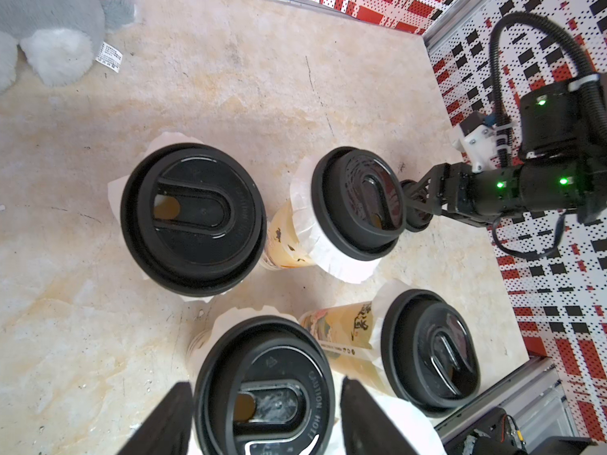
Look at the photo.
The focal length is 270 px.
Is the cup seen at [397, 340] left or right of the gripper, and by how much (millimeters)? right by 100 millimeters
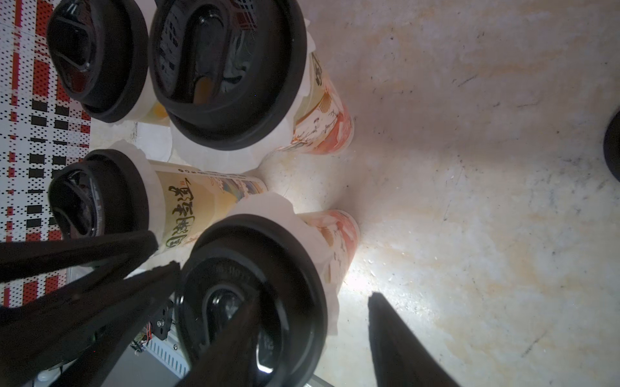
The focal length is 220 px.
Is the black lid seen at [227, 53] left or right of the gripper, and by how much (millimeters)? left by 40 millimeters
